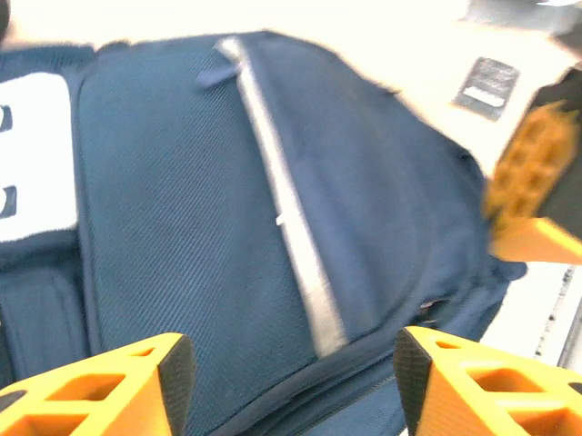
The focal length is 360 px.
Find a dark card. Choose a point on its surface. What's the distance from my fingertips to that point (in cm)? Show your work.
Where the fingertips would meet: pixel (290, 344), depth ≈ 9.4 cm
Dark card: pixel (486, 91), depth ≈ 35.9 cm
Forward = object depth - fingertip depth = 35.9 - 9.4 = 26.5 cm
Right of the fingertips ≈ 20.3 cm
Down from the fingertips ≈ -16.2 cm
Straight-line distance = sqrt(forward^2 + right^2 + down^2) = sqrt(26.5^2 + 20.3^2 + (-16.2)^2) = 37.1 cm
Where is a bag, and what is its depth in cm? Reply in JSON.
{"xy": [253, 203], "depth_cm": 18.5}
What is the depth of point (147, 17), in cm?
39.6
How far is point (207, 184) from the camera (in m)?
0.192
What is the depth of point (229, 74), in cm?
22.7
